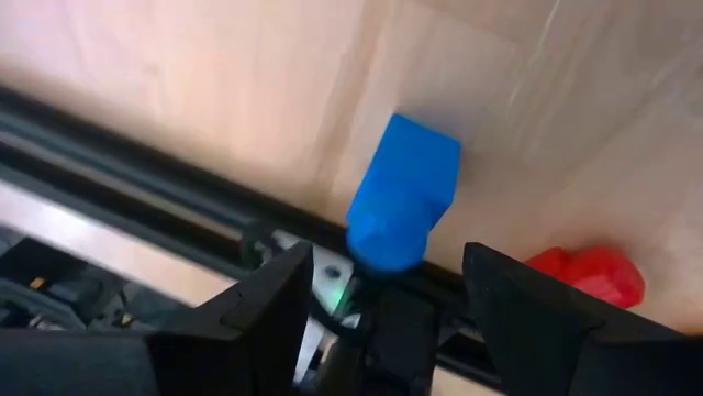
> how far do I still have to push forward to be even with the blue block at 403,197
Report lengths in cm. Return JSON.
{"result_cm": 0.8}
